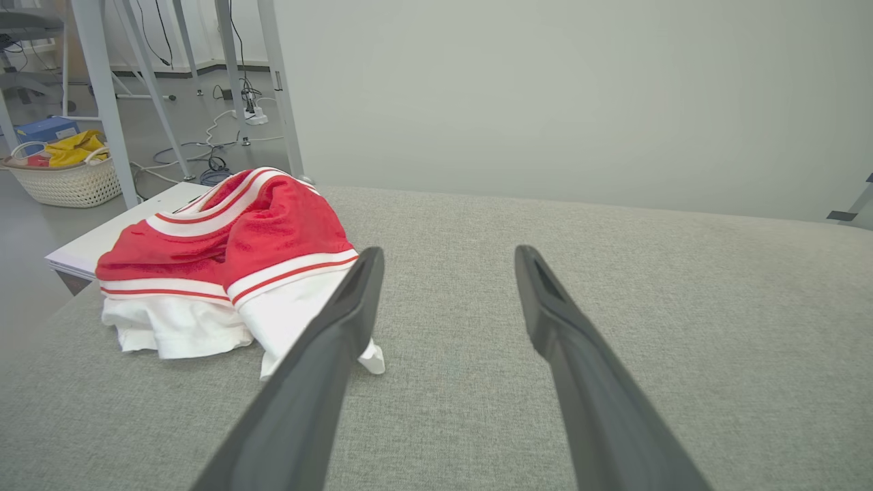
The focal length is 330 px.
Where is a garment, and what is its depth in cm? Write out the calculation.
Position in the image: (226, 272)
Opposite edges: (158, 354), (290, 176)
Span in the image = sqrt((290 - 158)^2 + (354 - 176)^2) = 222 px
Real span: about 15.7 cm
Distance from the camera = focal length * real span / span in the image = 330 * 15.7 / 222 = 23.3 cm
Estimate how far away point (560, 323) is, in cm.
7.6
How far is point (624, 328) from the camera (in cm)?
26.7
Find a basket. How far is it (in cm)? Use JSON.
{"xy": [65, 180], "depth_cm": 95.6}
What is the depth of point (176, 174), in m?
1.24
